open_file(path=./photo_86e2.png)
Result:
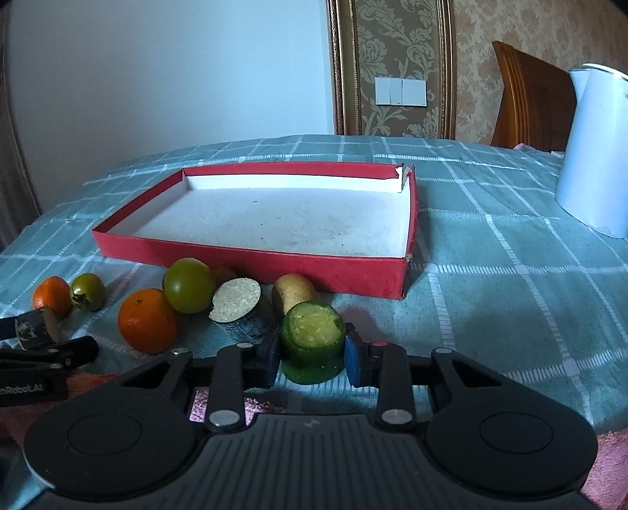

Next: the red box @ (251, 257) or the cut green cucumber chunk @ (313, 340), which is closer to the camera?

the cut green cucumber chunk

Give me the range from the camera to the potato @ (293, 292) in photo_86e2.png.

18.1 cm

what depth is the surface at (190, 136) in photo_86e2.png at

86.9 cm

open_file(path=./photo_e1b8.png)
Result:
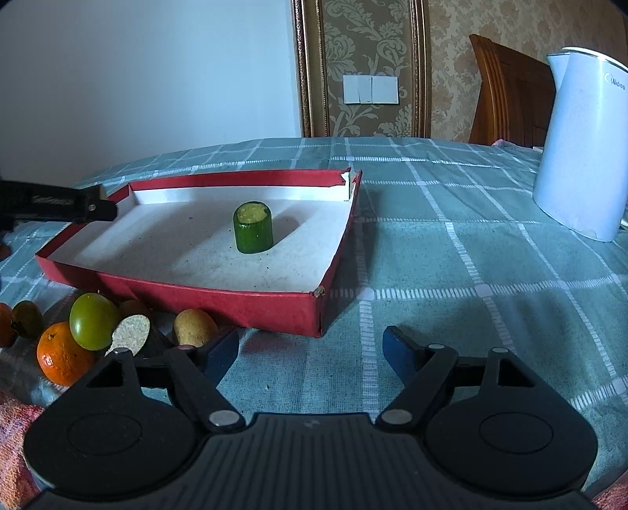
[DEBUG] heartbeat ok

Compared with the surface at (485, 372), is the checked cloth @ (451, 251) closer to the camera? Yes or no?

no

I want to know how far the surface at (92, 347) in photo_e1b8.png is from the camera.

13.4 cm

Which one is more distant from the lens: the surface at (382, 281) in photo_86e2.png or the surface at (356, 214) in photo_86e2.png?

the surface at (356, 214) in photo_86e2.png

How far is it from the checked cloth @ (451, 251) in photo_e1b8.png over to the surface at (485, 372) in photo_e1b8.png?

18.7 cm

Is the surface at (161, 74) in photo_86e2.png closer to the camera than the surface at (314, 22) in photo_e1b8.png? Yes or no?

no

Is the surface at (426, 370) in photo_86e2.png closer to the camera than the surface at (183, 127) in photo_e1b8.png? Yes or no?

yes

